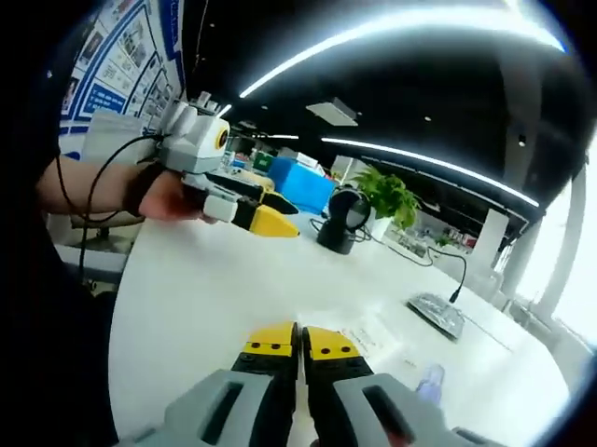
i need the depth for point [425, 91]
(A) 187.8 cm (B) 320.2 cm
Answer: A
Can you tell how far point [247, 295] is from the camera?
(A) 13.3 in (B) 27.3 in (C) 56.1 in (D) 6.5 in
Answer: D
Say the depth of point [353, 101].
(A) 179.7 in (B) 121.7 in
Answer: B
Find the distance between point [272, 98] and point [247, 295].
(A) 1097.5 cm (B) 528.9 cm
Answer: B
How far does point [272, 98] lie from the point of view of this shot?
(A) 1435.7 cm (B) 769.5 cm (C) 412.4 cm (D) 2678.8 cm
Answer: C
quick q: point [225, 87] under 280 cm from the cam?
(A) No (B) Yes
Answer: A
